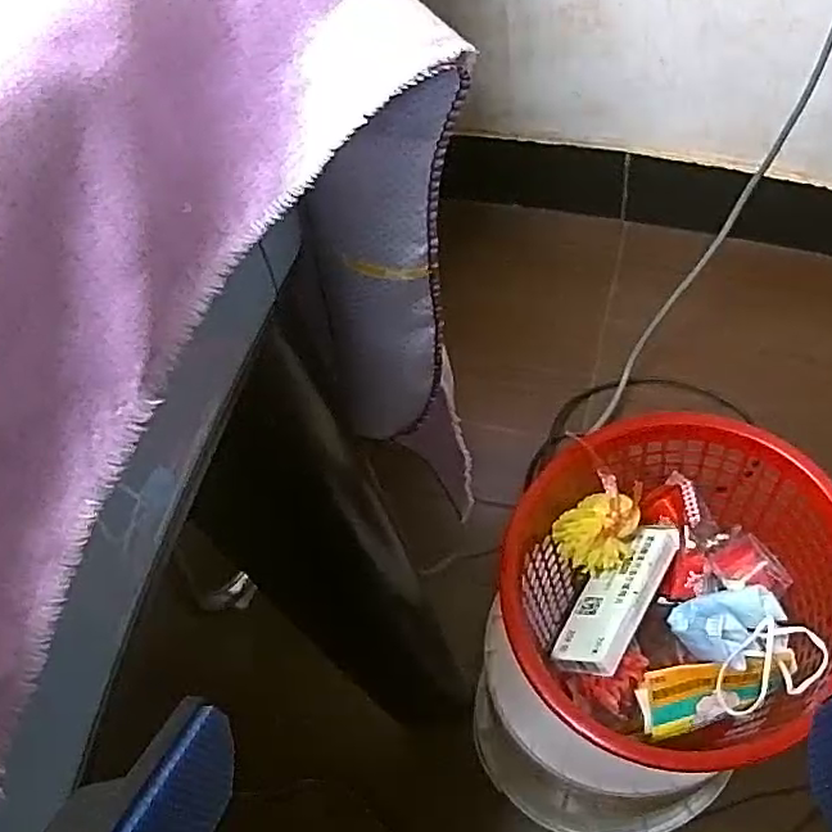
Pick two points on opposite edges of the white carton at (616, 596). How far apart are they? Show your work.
Real size ≈ 10.0 cm
Edge pixels: (577, 671), (653, 526)
Size in the image = √((653 − 577)² + (671 − 526)²) = 164 px
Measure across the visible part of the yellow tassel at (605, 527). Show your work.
Real size ≈ 5.5 cm
Edge pixels: (564, 560), (637, 503)
Size in the image = √((637 − 564)² + (560 − 503)²) = 93 px
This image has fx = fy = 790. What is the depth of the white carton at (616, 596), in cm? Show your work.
Depth = focal length × real size / size in the image = 790 × 10.0 / 164 = 48.2 cm
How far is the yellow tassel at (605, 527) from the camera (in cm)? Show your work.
Depth = focal length × real size / size in the image = 790 × 5.5 / 93 = 46.7 cm
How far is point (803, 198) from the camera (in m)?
0.998
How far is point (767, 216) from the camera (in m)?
1.045
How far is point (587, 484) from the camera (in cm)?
46.6
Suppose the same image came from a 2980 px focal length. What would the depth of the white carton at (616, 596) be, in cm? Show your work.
Depth = focal length × real size / size in the image = 2980 × 10.0 / 164 = 181.7 cm
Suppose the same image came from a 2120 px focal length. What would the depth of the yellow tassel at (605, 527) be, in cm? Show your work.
Depth = focal length × real size / size in the image = 2120 × 5.5 / 93 = 125.4 cm
